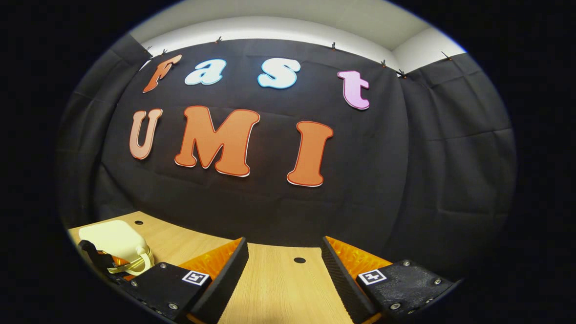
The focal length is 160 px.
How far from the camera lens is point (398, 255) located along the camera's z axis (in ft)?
1.888

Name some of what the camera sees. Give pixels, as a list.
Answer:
- suitcase (110,236)

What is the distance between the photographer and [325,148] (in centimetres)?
67.0

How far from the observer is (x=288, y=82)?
2.189ft

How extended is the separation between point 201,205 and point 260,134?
44.5cm

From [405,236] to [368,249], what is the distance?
0.236m

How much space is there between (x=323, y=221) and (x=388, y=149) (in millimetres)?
527

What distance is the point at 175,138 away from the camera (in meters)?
0.586

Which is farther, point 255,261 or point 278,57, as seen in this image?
point 278,57

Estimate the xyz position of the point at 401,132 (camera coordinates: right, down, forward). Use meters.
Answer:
(0.636, -0.196, 0.702)

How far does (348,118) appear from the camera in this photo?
69.1cm

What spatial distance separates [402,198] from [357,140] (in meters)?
0.466

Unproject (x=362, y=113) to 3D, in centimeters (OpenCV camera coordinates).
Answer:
(37.7, -28.5, 70.1)

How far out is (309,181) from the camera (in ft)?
2.155

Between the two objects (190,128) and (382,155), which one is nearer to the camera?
(190,128)

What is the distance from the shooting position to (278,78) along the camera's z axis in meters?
0.664

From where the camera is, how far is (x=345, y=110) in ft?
2.265

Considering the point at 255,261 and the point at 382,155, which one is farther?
the point at 382,155
